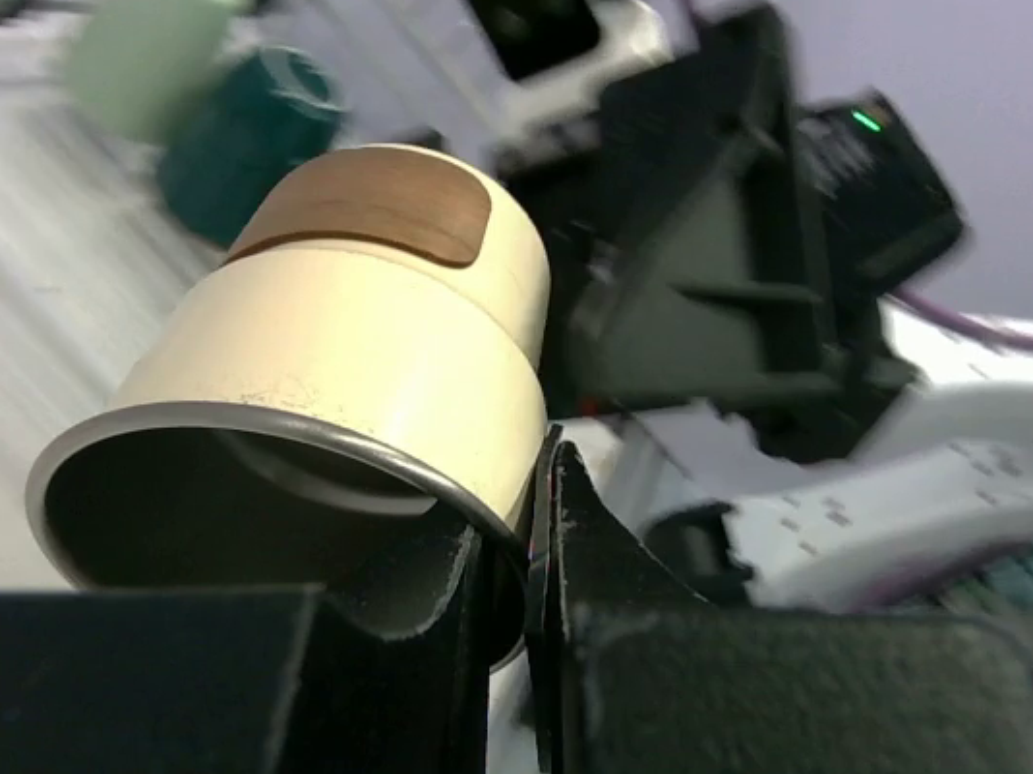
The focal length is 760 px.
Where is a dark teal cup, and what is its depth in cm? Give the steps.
Pixel: (273, 115)
Edge pixels: (174, 214), (320, 68)
Apparent size = √((320 − 174)² + (214 − 68)²) = 206 px
Actual size ≈ 12.2 cm
Depth = focal length × actual size ÷ apparent size = 760 × 12.2 ÷ 206 = 45.0 cm
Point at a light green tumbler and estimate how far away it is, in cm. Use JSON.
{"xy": [146, 55], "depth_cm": 42.6}
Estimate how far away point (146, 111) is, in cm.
44.8
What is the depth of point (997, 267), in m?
0.648
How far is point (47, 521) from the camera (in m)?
0.117
